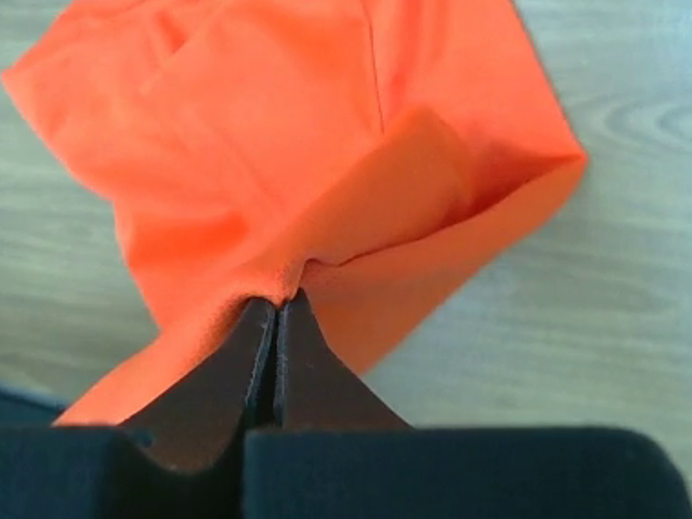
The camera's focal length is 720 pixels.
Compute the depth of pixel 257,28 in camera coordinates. The depth is 13.2 inches.
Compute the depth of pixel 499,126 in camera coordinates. The depth is 12.2 inches.
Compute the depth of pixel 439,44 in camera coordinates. The depth is 12.3 inches.
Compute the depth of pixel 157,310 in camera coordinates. The depth is 15.2 inches.
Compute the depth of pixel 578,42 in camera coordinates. The depth is 11.6 inches.
